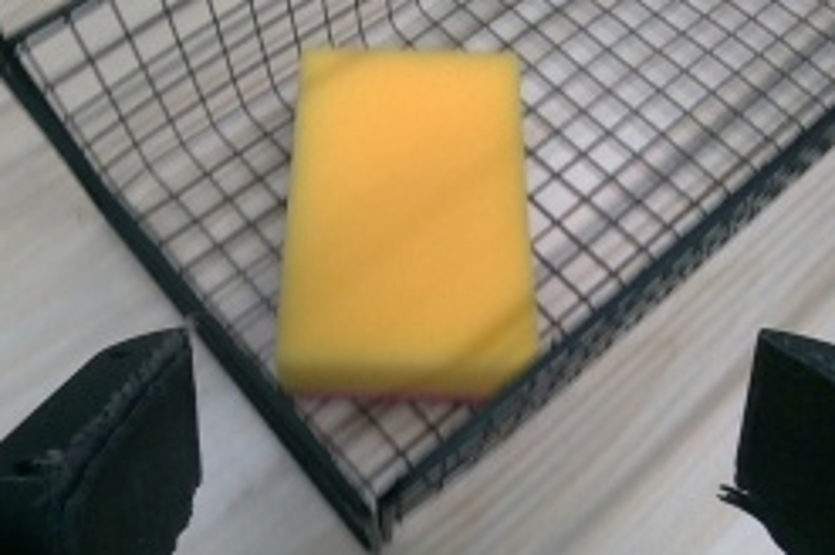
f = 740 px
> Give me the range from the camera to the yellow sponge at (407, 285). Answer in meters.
That's 0.201 m.
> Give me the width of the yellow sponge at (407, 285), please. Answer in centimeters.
Maybe 6.7 cm.
